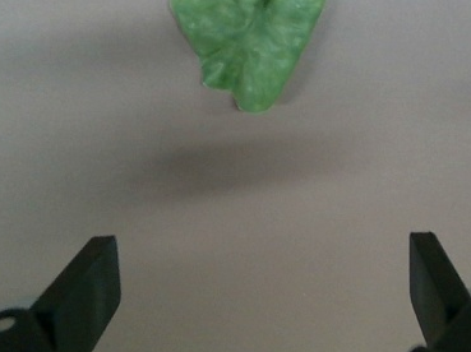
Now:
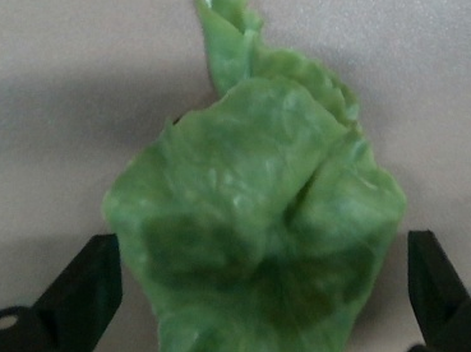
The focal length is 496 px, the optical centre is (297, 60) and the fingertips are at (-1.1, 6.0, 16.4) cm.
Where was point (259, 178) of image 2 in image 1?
out of view
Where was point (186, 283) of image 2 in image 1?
[215, 39]
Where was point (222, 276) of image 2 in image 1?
[233, 32]
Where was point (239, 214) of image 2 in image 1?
out of view
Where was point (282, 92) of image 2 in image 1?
out of view
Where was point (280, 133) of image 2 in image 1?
out of view
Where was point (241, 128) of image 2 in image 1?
out of view
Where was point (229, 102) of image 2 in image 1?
out of view
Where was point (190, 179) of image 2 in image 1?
out of view
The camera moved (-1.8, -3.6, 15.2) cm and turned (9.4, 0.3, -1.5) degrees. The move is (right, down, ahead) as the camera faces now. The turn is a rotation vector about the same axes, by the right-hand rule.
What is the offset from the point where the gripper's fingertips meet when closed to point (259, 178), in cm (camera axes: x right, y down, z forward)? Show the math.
Same point in image 1: out of view, so can't triangulate
Depth by eye ≈ 14.6 cm
Right of the camera = (x − centre x) × depth ÷ focal length = (259 − 297) × 14.6 ÷ 496 = -1.1 cm
Down from the camera = (y − centre y) × depth ÷ focal length = (178 − 60) × 14.6 ÷ 496 = 3.5 cm
Offset = (right, down, depth) − fingertips = (-1.1, 3.5, 14.6) − (-1.1, 6.0, 16.4) = (0.0, -2.5, -1.8) cm
Is that point where the fingertips would close? no
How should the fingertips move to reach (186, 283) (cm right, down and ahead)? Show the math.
Same point in image 1: (215, 39)
Lens distortion: small
Without the rotation = (215, 39) rotated by (-9.4, -0.3, 1.5) degrees = (211, 118)
Disparity in y = 118 − 283 = -165 px
Pixels from centre = 118 − 60 = 58 px
Depth = (focal length × move down − pixels from centre × move ahead) ÷ disparity = (496 × (-3.6) − 58 × 15.2) ÷ (-165) = (-1785.6 − 881.6) ÷ (-165) = -2667.2 ÷ (-165) = 16.2 cm
Right of the camera = (x − centre x) × depth ÷ focal length = (186 − 297) × 16.2 ÷ 496 = -3.6 cm
Down from the camera = (y − centre y) × depth ÷ focal length = (283 − 60) × 16.2 ÷ 496 = 7.3 cm
Offset = (right, down, depth) − fingertips = (-3.6, 7.3, 16.2) − (-1.1, 6.0, 16.4) = (-2.5, 1.3, -0.2) cm
Is that point where the fingertips would close? maybe
